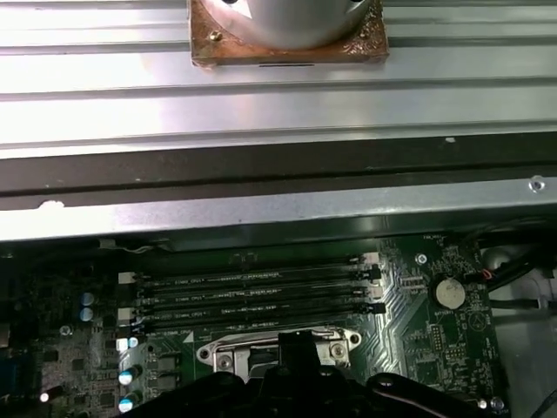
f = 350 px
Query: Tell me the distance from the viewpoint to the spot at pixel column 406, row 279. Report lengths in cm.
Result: 22.9
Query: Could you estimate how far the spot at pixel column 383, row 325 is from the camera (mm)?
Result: 222
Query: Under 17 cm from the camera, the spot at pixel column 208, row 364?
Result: No.
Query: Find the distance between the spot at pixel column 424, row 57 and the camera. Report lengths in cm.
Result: 28.7
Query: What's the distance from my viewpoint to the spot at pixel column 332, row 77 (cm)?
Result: 27.8
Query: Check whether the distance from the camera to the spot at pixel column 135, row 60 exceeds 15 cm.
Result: Yes.
